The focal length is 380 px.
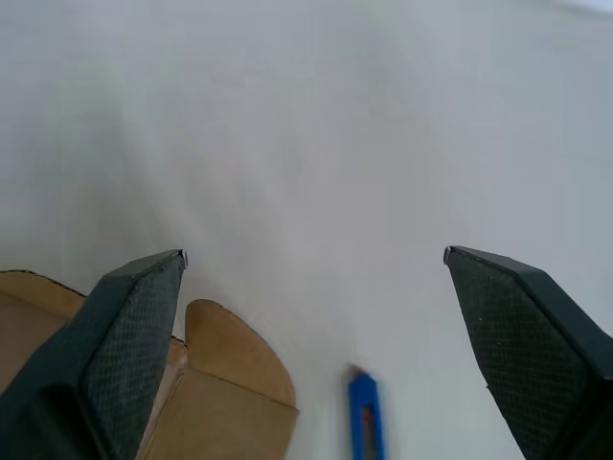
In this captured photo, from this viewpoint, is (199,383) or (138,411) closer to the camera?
(138,411)

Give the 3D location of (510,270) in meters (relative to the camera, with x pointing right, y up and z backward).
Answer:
(0.042, -0.008, -0.075)

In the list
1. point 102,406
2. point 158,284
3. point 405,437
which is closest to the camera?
point 102,406

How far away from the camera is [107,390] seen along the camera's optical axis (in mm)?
61

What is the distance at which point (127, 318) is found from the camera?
68mm

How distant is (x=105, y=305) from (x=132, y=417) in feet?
0.07

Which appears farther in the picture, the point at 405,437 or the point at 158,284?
the point at 405,437

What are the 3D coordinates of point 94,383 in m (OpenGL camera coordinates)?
(-0.031, -0.023, -0.057)

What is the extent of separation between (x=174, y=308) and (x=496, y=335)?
3.00 inches

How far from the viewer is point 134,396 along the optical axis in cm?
7.0

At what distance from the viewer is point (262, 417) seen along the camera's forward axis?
161 mm

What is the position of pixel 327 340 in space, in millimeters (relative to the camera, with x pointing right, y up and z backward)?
(12, -50, -172)

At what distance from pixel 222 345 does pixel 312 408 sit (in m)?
0.05

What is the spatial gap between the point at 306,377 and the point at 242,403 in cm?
2.9

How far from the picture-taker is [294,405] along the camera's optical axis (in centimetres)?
16.2

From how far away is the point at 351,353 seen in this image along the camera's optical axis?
0.17 metres

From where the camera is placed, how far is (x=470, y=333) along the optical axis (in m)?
0.09

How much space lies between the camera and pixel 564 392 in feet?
0.20

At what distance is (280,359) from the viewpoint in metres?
0.17

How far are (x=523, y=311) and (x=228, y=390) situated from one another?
0.13 meters

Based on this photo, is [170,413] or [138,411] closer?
[138,411]

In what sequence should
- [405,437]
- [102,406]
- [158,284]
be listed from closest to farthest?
1. [102,406]
2. [158,284]
3. [405,437]

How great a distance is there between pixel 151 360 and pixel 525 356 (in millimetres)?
74
